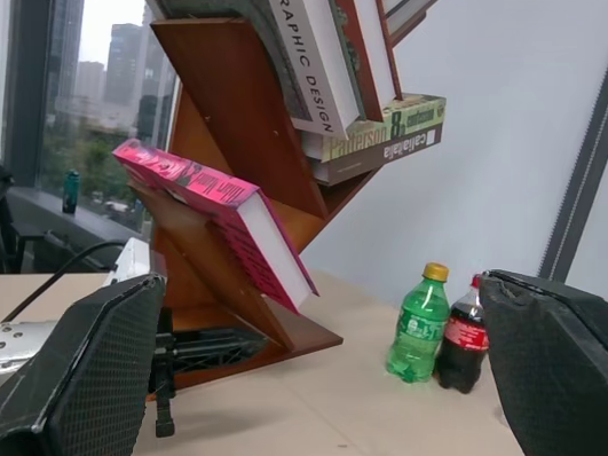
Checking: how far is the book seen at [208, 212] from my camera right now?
Approximately 40.7 cm

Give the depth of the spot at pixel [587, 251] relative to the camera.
Approximately 81.2 cm

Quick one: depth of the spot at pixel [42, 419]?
Approximately 5.5 cm

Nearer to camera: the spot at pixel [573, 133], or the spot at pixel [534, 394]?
The spot at pixel [534, 394]

